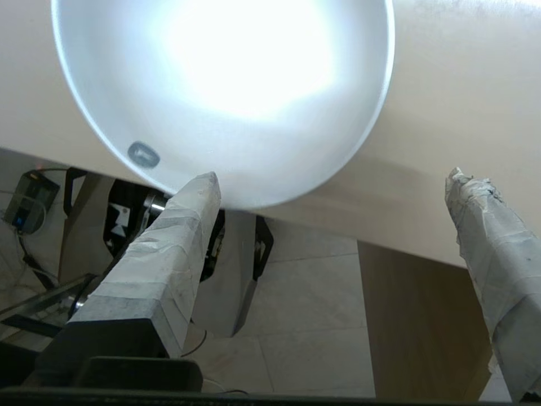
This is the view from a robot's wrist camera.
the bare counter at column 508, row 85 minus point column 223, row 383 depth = -155.1 centimetres
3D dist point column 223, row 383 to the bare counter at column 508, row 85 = 182.9 centimetres
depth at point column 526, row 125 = 18.5 centimetres
